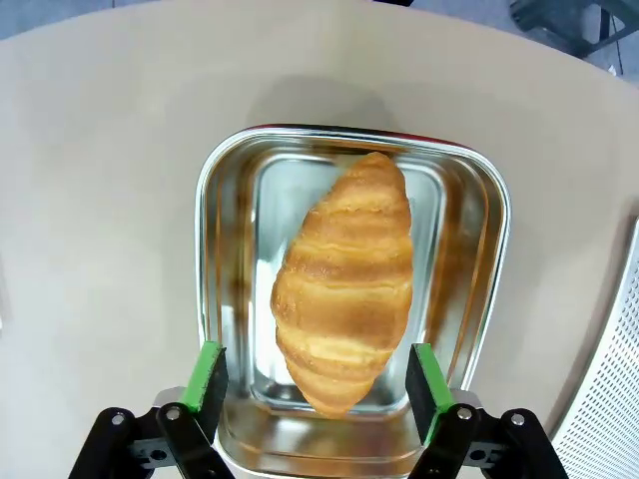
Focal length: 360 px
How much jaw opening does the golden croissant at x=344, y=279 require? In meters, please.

0.061 m

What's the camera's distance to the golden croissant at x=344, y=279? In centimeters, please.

Approximately 14.9 cm.

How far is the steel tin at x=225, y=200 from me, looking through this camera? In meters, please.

It's about 0.156 m away.

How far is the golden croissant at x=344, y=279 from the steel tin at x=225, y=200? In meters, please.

Looks like 0.063 m.

